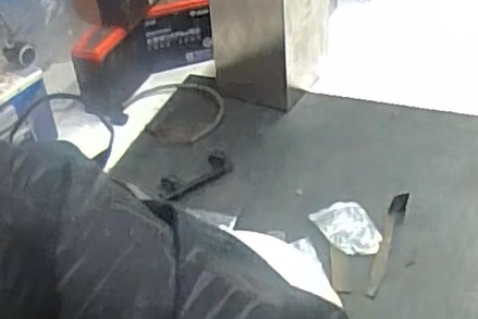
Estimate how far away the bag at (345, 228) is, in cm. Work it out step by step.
Opposite edges: (330, 205), (372, 255)
Actual size ≈ 11.3 cm
Size in the image = √((372 - 330)² + (255 - 205)²) = 65 px
Focal length ≈ 680 px
Depth = focal length · actual size / size in the image = 680 · 11.3 / 65 = 118.2 cm
